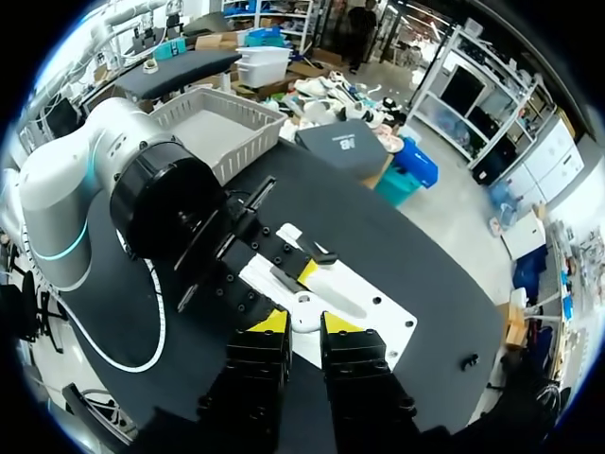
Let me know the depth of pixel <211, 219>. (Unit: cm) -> It's roughly 13.4cm from the lens.
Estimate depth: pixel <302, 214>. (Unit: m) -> It's about 0.361m away.
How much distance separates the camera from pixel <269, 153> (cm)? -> Approximately 41.7cm.
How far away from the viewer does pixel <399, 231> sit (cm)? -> Pixel <399, 231> sits about 38.5cm away.
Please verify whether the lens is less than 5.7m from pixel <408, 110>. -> Yes
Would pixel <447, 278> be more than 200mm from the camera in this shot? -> Yes
